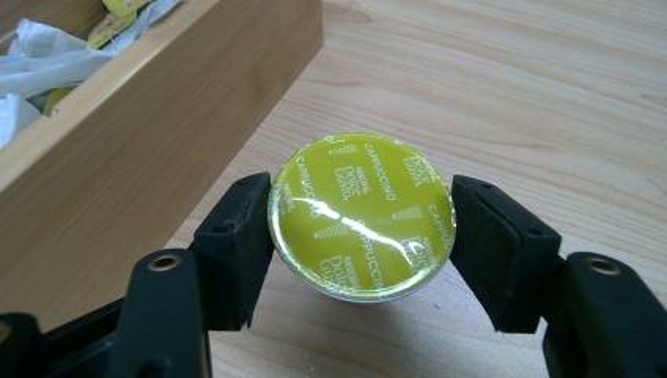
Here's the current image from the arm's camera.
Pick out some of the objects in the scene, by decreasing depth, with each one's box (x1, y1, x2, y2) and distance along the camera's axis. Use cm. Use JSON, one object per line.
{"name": "white plastic bag", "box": [0, 19, 116, 98], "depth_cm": 14.1}
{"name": "wooden box", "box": [0, 0, 322, 329], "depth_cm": 11.4}

